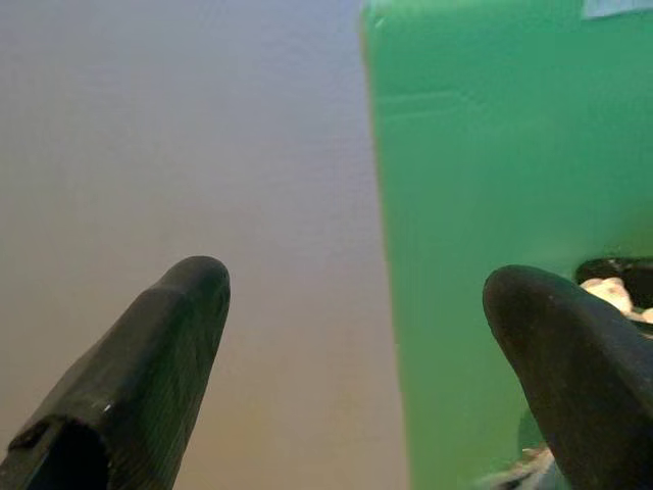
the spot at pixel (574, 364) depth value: 2.8 in
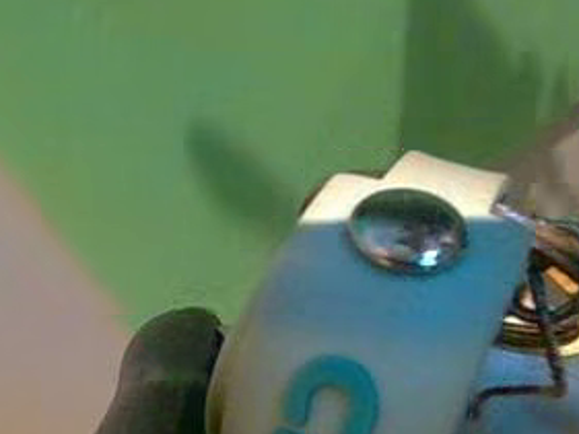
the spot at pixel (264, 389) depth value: 2.4 in
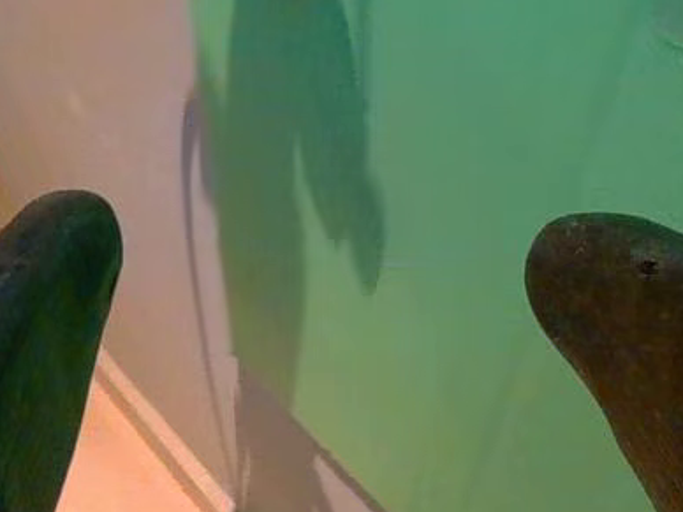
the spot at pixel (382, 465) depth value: 14.0 in
